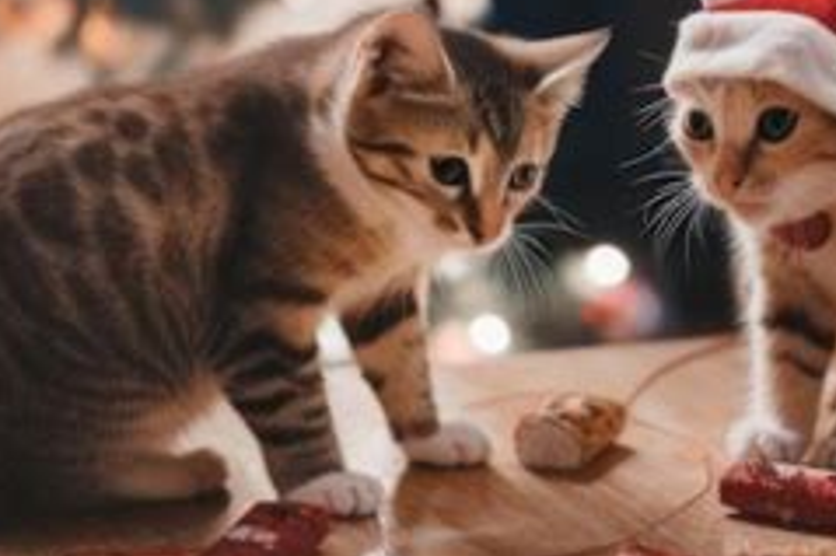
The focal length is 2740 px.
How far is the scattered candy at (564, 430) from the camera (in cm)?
175.5
